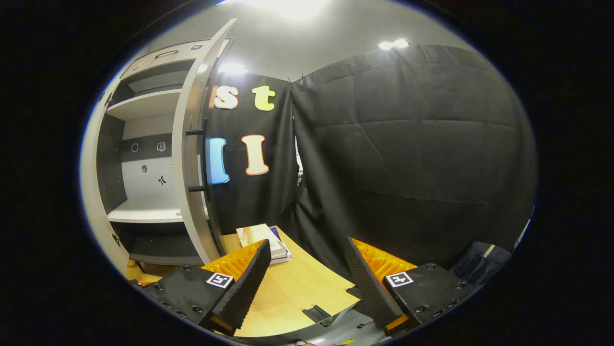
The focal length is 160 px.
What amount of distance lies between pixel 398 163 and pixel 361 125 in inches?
11.59

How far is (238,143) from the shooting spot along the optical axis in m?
0.889

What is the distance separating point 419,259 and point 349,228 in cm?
50.1

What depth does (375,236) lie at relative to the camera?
736 mm

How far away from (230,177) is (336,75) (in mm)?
1021

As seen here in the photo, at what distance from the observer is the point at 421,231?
542mm

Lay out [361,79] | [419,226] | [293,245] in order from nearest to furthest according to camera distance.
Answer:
[419,226]
[361,79]
[293,245]

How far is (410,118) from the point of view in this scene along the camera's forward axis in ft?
1.722

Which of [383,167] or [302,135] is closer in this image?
[383,167]

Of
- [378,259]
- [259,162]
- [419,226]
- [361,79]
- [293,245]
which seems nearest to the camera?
[378,259]

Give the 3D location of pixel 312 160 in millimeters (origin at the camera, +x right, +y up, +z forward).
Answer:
(30, 130, 1052)

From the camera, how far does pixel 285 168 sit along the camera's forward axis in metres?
1.162

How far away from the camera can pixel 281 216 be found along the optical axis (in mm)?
1154

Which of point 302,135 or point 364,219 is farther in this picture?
point 302,135

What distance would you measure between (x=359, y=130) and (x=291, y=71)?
1222 millimetres

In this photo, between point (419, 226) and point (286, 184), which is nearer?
point (419, 226)

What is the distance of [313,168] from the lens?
104.5 cm

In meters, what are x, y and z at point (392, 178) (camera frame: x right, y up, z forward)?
(0.401, -0.010, 0.645)

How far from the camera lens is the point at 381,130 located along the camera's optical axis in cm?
64.8

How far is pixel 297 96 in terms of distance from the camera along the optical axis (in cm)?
110.4

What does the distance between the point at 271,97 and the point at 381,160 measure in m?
0.995

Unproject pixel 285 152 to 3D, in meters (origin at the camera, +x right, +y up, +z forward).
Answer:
(-0.176, 0.214, 1.159)

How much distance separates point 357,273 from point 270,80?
144.6 centimetres
